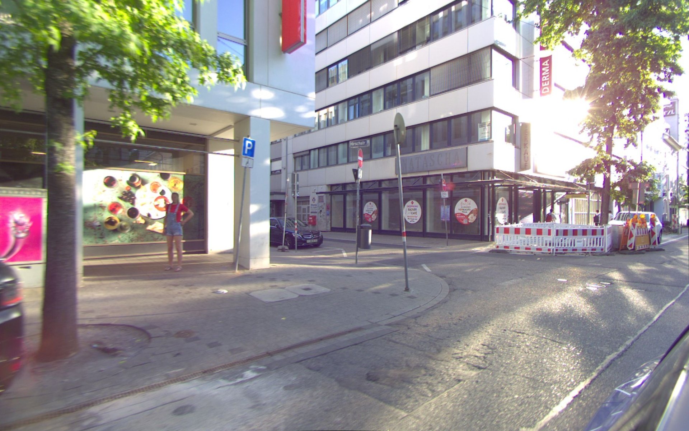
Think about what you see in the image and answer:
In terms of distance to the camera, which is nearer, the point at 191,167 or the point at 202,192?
the point at 202,192

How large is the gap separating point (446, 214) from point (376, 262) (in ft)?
34.3

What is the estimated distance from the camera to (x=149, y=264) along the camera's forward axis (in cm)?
915

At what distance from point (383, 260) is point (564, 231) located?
7.63m

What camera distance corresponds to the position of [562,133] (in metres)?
24.3

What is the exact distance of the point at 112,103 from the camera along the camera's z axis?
4777 mm

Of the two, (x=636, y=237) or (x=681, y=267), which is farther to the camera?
(x=636, y=237)

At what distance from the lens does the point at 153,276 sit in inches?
309

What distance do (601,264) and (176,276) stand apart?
1179 cm

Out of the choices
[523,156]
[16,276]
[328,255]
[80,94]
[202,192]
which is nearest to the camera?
[16,276]

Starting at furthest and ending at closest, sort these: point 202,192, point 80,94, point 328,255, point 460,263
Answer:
point 328,255 > point 202,192 > point 460,263 > point 80,94

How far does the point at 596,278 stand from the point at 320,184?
2229cm

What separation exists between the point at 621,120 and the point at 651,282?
1276cm

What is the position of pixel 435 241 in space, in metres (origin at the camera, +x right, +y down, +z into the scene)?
(5.05, 1.51, 18.77)

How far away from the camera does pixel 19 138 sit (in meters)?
9.04

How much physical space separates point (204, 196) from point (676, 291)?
1232cm

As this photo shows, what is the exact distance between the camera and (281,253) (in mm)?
13004

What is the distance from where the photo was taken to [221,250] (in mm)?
12097

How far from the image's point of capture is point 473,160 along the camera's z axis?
18.7 metres

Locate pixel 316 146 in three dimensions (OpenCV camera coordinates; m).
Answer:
(-1.91, -5.19, 29.51)

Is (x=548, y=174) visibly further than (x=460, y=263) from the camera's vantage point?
Yes

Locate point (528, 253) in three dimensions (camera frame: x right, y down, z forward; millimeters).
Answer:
(7414, 1565, 13989)

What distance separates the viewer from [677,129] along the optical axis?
56852 mm
